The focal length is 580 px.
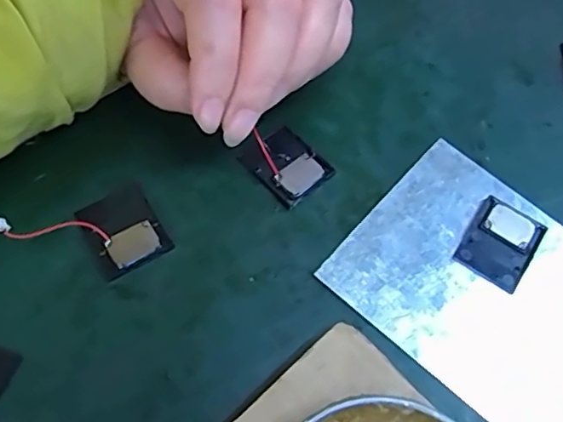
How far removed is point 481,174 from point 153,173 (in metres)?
0.128

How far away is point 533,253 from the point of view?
20.9cm

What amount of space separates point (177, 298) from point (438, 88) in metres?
0.142

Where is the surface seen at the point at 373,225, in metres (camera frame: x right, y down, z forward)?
(0.034, 0.005, 0.212)

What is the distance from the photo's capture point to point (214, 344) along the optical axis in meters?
0.192

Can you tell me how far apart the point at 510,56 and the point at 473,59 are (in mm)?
18

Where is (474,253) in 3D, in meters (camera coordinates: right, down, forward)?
(0.071, 0.015, 0.208)

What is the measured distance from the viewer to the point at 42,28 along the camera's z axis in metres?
0.172

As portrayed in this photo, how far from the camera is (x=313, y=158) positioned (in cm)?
22.4

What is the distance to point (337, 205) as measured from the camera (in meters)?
0.220

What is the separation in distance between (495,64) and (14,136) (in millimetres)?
201

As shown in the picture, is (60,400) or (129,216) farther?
(129,216)

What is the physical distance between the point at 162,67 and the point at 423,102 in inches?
4.37

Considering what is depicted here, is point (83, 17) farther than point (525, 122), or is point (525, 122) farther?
point (525, 122)

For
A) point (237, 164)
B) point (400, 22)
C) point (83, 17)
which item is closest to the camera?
point (83, 17)

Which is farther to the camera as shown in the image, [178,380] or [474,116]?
[474,116]

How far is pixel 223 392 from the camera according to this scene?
0.183m

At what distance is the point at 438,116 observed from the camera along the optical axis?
0.240m

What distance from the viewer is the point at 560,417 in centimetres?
18.5

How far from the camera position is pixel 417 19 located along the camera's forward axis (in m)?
0.267

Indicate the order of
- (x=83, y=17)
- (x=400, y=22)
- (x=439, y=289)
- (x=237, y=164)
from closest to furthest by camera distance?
(x=83, y=17) → (x=439, y=289) → (x=237, y=164) → (x=400, y=22)

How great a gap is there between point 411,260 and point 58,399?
0.126 metres

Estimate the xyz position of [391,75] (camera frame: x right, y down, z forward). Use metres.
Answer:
(0.048, -0.059, 0.250)
